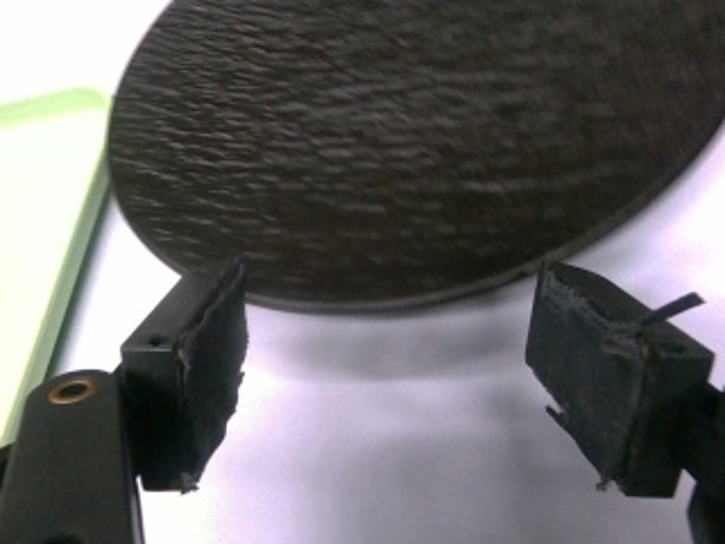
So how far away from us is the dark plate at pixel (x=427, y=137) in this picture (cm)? 15.6 centimeters
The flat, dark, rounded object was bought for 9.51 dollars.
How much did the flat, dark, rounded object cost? 9.51 dollars
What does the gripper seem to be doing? Reaching toward a flat, dark, rounded object
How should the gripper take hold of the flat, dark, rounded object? Pinch it by its edge
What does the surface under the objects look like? A plain white or pale surface
